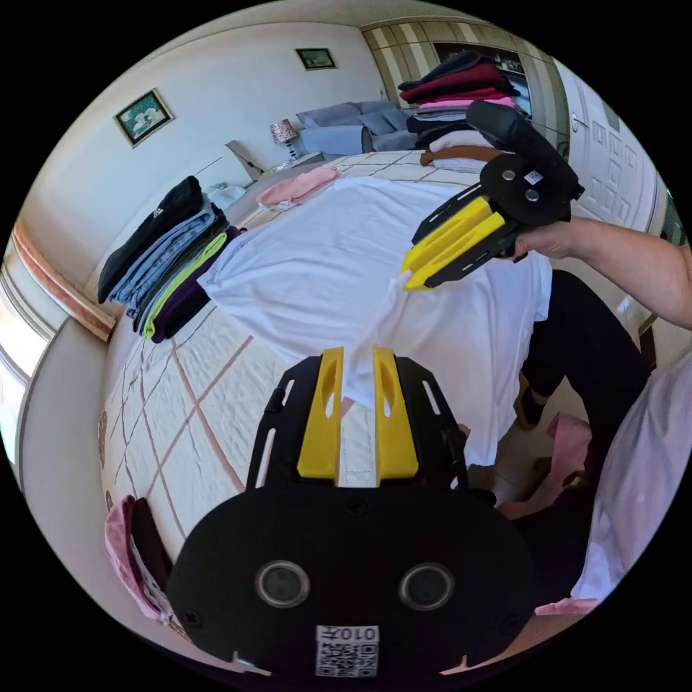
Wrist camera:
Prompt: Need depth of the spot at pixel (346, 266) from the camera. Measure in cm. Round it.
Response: around 30 centimetres

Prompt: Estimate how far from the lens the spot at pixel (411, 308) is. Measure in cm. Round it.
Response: around 23 centimetres

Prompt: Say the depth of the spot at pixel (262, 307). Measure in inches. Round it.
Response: around 12 inches

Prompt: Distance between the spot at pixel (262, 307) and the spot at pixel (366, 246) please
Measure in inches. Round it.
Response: around 8 inches

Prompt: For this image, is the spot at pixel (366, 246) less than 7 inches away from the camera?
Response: no

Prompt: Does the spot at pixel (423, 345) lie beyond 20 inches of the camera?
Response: no

